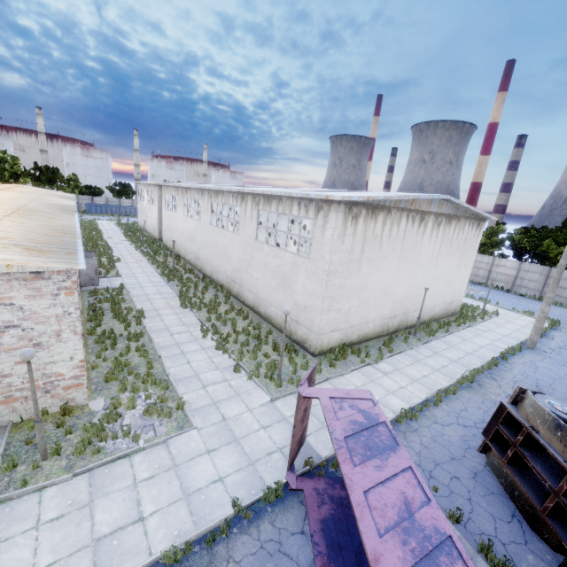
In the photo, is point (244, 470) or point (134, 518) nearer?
point (134, 518)

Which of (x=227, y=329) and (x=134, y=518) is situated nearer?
(x=134, y=518)

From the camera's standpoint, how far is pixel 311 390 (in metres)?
7.20

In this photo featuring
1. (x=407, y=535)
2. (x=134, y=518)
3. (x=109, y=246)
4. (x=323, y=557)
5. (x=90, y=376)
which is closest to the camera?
(x=407, y=535)

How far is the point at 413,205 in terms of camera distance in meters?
15.9

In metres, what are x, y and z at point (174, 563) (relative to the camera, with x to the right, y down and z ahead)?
(-2.33, 5.99, 6.07)

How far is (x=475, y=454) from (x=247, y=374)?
8.98m

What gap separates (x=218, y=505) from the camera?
24.0ft

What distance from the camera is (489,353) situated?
17516mm

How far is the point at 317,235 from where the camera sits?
45.6 ft

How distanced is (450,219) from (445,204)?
4.88 ft

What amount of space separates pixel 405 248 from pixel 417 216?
1950mm

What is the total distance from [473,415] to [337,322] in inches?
271

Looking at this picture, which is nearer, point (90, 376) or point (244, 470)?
point (244, 470)

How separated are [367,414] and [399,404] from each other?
638cm

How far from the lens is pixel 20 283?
813cm

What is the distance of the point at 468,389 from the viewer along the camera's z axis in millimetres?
13570

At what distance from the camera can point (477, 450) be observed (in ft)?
32.0

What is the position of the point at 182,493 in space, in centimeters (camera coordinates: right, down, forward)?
(-266, 555, 751)

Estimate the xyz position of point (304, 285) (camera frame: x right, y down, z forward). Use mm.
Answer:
(1104, 117, 15039)

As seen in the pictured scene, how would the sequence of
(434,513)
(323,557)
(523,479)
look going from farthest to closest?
1. (523,479)
2. (323,557)
3. (434,513)

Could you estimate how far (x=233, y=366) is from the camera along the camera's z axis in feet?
41.8

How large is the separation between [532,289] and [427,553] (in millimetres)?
39893
